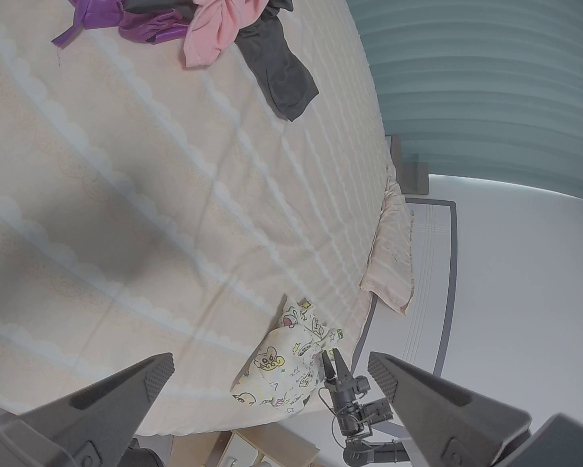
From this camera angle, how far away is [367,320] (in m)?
1.07

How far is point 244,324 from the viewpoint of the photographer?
28.3 centimetres

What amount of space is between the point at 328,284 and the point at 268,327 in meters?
0.24

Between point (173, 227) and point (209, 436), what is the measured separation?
1.18m

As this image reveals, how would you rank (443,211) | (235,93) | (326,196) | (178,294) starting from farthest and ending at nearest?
1. (443,211)
2. (326,196)
3. (235,93)
4. (178,294)

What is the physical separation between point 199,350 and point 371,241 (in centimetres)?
85.1

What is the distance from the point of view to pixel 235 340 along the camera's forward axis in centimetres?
26.8

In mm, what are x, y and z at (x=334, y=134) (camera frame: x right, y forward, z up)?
(108, 495, 246)

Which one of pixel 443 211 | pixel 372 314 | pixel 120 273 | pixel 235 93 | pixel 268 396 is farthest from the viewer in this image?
pixel 443 211

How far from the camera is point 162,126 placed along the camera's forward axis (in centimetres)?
16.7

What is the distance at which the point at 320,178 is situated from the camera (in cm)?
44.5

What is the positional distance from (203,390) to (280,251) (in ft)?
0.78

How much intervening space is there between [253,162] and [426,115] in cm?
151.9

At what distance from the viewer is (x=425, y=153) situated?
1483 mm

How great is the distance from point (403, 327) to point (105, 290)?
3.983 ft

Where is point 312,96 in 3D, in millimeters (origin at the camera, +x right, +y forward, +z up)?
(41, 340, 244)

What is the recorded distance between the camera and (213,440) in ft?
2.33

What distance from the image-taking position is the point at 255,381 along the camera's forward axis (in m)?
0.27

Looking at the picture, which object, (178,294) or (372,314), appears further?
(372,314)

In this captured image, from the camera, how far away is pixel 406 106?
47.53 inches

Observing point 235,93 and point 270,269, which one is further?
point 270,269

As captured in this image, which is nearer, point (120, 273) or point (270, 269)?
point (120, 273)

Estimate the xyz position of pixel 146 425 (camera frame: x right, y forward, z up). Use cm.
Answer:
(-16.5, 14.5, -22.2)
